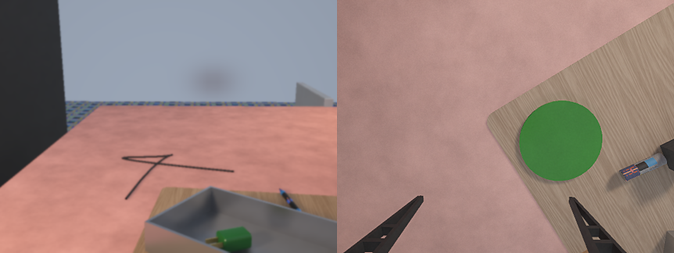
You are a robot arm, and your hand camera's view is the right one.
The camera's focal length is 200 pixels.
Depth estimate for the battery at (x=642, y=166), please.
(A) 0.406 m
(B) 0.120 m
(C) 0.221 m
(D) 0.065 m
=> C
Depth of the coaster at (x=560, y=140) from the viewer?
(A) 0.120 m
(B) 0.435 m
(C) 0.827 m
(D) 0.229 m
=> D
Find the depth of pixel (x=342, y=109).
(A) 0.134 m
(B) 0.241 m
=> B
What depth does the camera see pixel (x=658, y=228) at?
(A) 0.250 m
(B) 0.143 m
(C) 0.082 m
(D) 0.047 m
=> A
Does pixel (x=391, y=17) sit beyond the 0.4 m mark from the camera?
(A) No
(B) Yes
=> A
